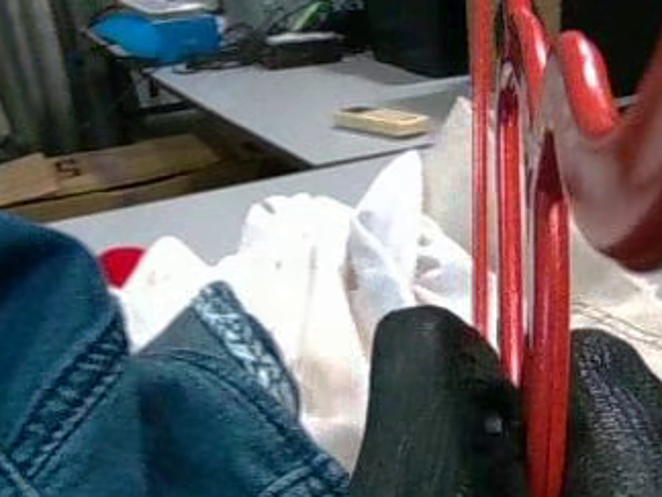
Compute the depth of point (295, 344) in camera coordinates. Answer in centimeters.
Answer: 32.3 centimeters
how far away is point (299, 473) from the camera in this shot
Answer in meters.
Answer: 0.218 meters
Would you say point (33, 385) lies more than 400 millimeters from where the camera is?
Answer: no
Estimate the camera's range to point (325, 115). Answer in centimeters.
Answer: 104.0 centimeters
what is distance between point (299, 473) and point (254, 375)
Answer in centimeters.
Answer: 3.4 centimeters
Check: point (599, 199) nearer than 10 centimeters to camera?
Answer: yes
